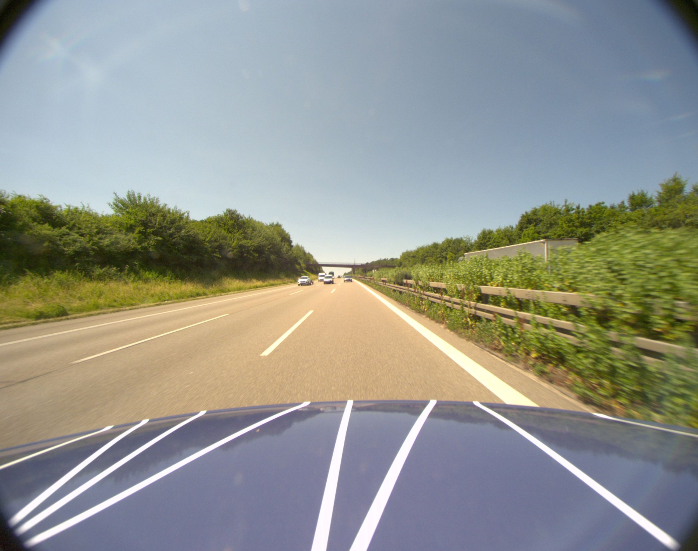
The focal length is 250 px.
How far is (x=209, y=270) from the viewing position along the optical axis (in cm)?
3532

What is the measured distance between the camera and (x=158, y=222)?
25579mm

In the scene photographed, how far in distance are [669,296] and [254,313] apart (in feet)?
40.1

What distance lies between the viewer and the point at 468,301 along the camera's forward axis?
6.61 m

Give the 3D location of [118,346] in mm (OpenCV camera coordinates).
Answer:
(-6262, 1838, 6621)

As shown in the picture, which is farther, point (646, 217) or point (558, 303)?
point (646, 217)

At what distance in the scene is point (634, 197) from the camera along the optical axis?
25781mm

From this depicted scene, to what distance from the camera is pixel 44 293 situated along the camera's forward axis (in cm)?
1360

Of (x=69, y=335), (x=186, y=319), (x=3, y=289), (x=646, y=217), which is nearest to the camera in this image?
(x=69, y=335)

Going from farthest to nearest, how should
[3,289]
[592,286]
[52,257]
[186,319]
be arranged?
[52,257]
[3,289]
[186,319]
[592,286]

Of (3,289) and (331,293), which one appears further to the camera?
(331,293)

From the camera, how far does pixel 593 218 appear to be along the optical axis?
28.2 metres

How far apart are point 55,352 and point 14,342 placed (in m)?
3.05

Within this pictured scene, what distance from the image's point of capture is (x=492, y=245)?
4820 cm

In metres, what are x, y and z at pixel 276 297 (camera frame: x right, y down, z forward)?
(-6.32, 1.62, 21.00)

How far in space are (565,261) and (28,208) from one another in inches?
1166

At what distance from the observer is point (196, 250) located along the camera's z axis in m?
30.6

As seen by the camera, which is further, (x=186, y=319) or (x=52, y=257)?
(x=52, y=257)

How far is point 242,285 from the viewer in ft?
119

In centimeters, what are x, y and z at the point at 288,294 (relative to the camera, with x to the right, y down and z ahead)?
(-583, 156, 2304)

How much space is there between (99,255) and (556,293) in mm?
28677

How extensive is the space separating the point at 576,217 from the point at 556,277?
3619cm

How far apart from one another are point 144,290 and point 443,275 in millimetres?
22675
